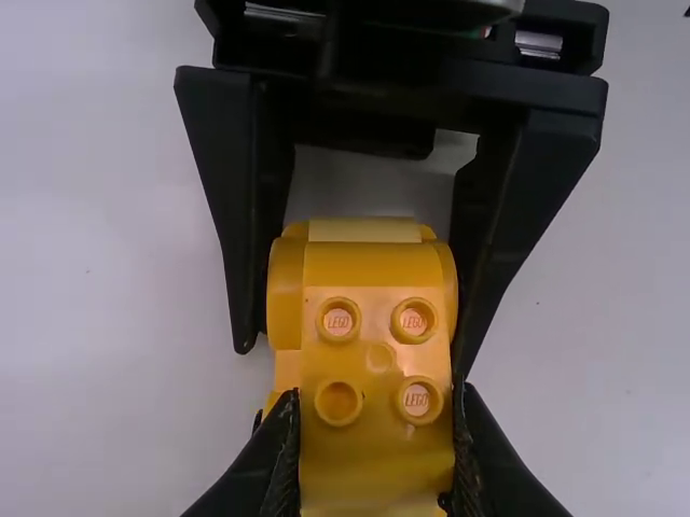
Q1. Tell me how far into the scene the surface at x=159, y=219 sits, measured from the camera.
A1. Approx. 15.2 centimeters.

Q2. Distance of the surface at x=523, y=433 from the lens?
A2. Approx. 14.0 centimeters.

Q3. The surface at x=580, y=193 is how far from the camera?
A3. Approx. 17.0 centimeters.

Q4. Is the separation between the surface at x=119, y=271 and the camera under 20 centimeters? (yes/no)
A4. Yes.

